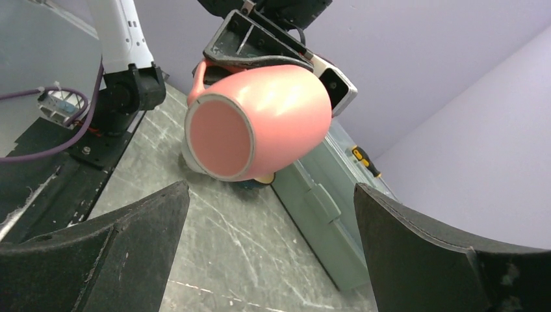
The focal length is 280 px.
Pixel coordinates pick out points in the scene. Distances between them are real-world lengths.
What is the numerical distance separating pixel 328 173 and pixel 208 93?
54.7cm

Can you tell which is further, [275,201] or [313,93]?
[275,201]

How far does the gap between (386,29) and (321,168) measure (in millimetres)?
404

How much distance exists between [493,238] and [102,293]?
2.542 ft

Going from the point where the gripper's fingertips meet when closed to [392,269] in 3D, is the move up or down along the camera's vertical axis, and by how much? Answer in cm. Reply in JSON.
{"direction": "down", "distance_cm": 2.1}

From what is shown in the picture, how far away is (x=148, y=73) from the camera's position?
18.25 inches

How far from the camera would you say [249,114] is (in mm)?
163

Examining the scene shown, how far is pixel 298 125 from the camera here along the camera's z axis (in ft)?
0.633

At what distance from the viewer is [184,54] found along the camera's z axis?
731 mm

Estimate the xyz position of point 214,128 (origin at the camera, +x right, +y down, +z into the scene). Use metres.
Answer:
(-0.041, -0.016, 0.175)

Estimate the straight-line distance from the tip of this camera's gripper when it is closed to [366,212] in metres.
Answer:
0.050

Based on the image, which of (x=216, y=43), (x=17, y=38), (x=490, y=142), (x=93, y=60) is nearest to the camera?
(x=216, y=43)

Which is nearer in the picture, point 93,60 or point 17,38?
point 17,38

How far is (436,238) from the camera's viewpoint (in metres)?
0.077

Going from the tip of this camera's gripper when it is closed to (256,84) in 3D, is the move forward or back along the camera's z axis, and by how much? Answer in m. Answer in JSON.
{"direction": "forward", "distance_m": 0.031}

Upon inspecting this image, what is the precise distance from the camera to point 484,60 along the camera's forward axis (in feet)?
2.671

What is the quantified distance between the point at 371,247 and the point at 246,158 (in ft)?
0.288

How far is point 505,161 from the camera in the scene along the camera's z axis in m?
0.684

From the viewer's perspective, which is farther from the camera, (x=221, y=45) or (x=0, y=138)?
(x=0, y=138)

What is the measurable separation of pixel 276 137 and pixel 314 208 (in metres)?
0.548

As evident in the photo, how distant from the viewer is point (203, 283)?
0.465 m

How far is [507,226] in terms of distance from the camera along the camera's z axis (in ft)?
2.026

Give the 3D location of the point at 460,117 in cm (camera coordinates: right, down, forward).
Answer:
(53.8, -11.0, 83.7)

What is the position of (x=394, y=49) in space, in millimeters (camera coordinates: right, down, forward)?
(313, -289, 768)

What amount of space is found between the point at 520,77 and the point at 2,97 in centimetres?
113.4

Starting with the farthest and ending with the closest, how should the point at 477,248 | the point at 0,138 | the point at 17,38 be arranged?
the point at 17,38, the point at 0,138, the point at 477,248

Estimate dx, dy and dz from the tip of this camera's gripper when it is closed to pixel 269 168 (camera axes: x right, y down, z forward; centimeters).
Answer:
(-0.2, -1.0, 3.9)
